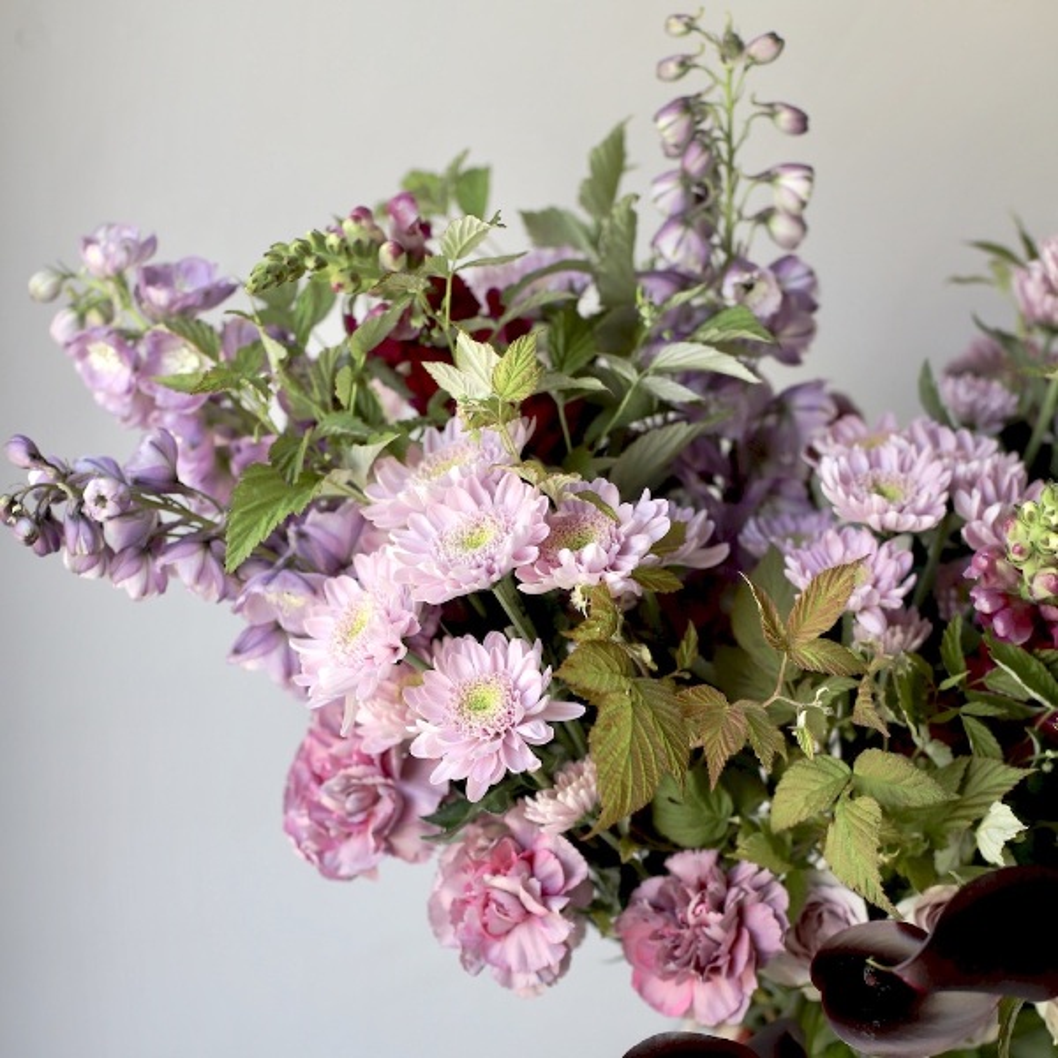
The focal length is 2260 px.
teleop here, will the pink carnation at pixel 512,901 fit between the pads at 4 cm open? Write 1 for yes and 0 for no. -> 0
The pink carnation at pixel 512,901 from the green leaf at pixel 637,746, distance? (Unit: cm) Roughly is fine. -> 13 cm
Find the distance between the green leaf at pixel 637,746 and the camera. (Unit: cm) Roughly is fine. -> Around 75 cm.
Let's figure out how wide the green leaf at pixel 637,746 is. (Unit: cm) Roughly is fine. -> Best guess: 3 cm.
